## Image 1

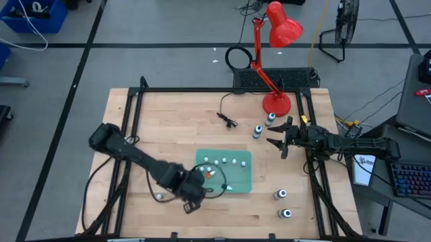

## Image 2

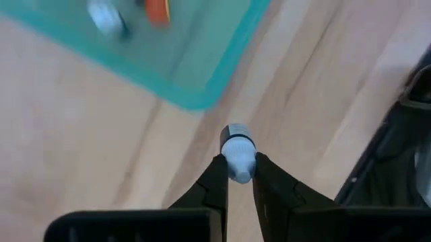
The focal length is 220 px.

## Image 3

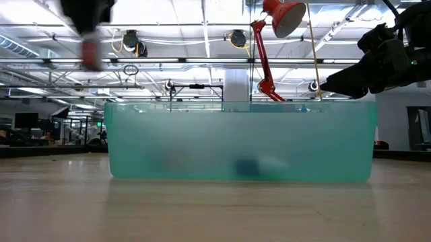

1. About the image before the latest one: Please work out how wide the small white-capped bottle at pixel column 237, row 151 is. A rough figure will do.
15 millimetres
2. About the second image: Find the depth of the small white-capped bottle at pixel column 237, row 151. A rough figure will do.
98 millimetres
